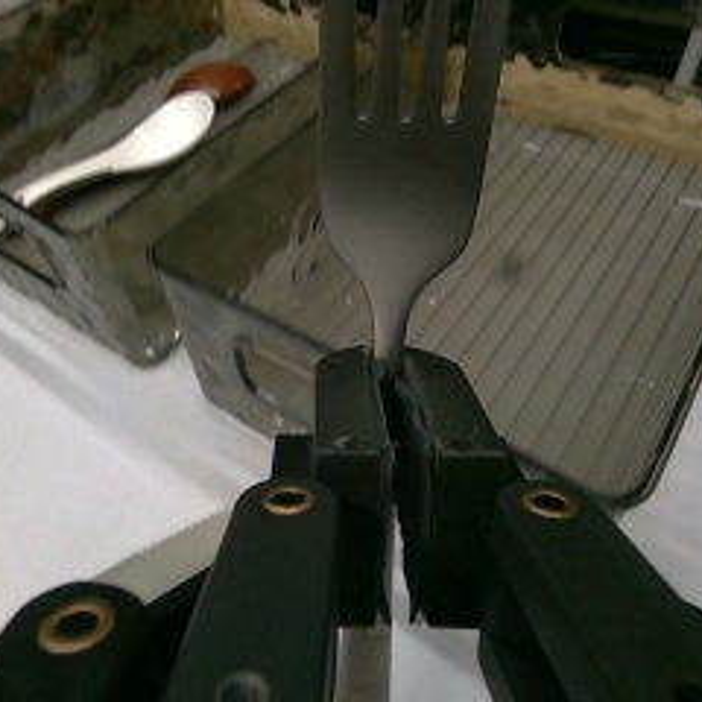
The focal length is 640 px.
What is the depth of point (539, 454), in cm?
22.8
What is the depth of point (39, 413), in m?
0.262
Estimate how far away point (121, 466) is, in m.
0.243
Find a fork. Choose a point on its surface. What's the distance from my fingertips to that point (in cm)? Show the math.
Where the fingertips would meet: pixel (368, 388), depth ≈ 11.2 cm
Fork: pixel (402, 162), depth ≈ 8.2 cm
Ahead = object depth - fingertip depth = 8.2 - 11.2 = -3.0 cm
Right of the fingertips ≈ 0.2 cm
Down from the fingertips ≈ -3.1 cm
Distance = √(ahead² + right² + down²) = √((-3.0)² + 0.2² + (-3.1)²) = 4.3 cm
